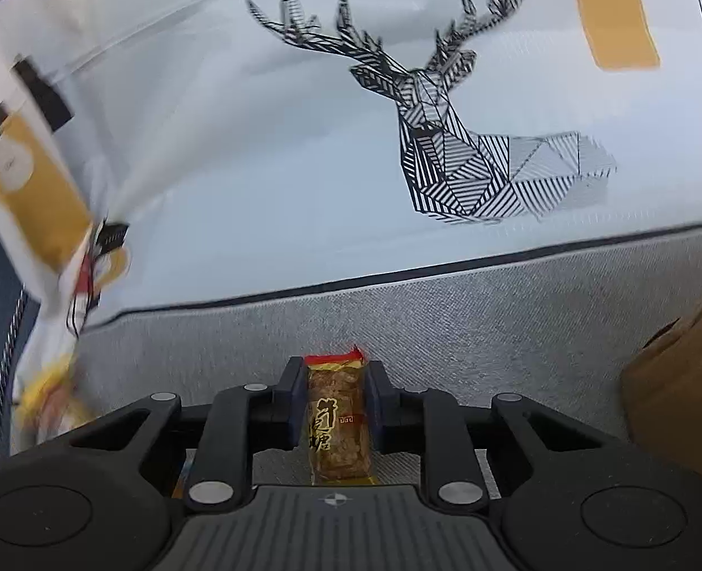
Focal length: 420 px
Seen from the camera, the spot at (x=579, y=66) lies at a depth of 0.220m.
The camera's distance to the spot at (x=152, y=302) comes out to 0.213m.
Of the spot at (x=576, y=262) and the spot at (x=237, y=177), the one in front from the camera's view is the spot at (x=576, y=262).
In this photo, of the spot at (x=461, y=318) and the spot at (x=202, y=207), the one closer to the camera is the spot at (x=461, y=318).
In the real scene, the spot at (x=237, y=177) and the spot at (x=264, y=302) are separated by 0.091m, point to point.
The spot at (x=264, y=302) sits 0.198m from the camera.
